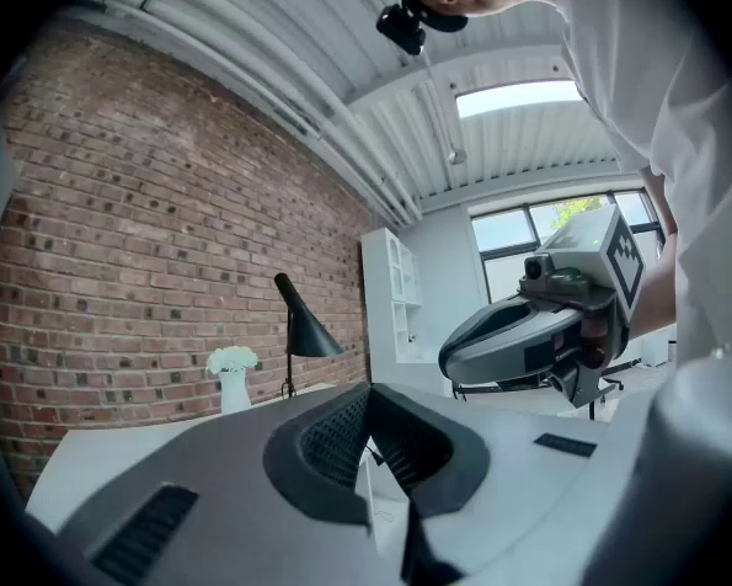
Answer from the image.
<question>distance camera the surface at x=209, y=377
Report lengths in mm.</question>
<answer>about 588mm</answer>
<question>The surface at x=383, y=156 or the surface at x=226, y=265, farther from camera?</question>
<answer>the surface at x=383, y=156</answer>
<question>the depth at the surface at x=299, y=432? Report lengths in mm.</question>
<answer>about 58mm</answer>
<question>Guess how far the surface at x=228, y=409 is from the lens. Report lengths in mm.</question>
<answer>about 380mm</answer>
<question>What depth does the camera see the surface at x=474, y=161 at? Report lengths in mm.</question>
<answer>about 1992mm</answer>
